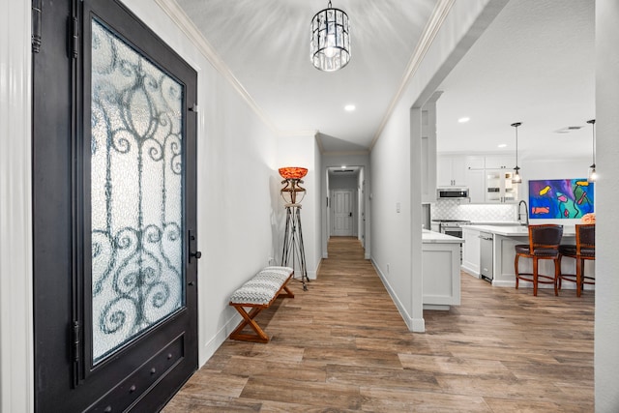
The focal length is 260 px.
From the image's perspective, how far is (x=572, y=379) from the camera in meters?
1.84

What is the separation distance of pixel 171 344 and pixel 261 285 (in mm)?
985

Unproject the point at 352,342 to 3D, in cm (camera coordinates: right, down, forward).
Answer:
(39, 122, 235)

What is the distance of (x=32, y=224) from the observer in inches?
36.4

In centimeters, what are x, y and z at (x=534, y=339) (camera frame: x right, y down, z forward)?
(207, 122, 242)

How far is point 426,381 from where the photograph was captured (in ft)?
5.95

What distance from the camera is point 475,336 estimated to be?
2.47 metres

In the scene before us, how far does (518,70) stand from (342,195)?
829cm

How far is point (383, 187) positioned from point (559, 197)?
5.41 m

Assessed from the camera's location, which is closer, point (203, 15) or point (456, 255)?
point (203, 15)

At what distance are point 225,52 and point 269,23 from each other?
551 millimetres

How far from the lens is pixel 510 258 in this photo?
3.98 meters

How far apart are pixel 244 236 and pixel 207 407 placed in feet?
5.18

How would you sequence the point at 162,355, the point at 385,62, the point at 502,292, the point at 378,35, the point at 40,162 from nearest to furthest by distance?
the point at 40,162 → the point at 162,355 → the point at 378,35 → the point at 385,62 → the point at 502,292

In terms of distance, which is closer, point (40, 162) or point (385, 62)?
point (40, 162)

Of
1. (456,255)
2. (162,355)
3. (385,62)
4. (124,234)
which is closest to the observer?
(124,234)

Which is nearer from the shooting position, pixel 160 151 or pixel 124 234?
pixel 124 234

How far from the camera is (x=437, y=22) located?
177cm

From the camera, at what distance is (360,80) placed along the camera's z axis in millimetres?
2684

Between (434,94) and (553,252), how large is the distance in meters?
2.73

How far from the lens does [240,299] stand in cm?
236

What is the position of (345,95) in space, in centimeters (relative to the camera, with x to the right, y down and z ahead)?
(42, -129, 303)

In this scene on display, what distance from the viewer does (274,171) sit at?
4.25 metres
